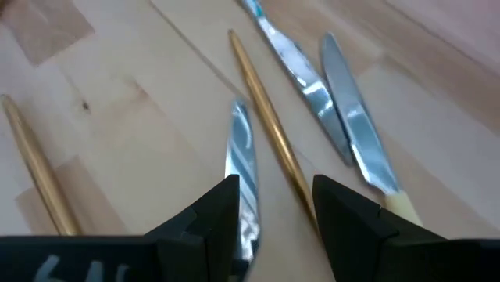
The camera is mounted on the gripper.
Which side edge, right or left, would the silver blade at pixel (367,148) leave the frame through if it took the longest horizontal path out?
=> left
Reading the photo as a north-up map, which of the silver blade or the pale yellow handle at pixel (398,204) would you reach first when walking in from its northern edge?
=> the silver blade
If this photo were rotated 180 degrees, which would then sit nearer the bottom edge, the pale yellow handle or the silver blade?
=> the silver blade
In photo terms, if a rope tied to the pale yellow handle is pulled rightwards, does the pale yellow handle move toward the centre or away from the centre?
=> away from the centre
Hand placement for shoving the silver blade away from the gripper: left or right side of it, from the camera's view?
=> left
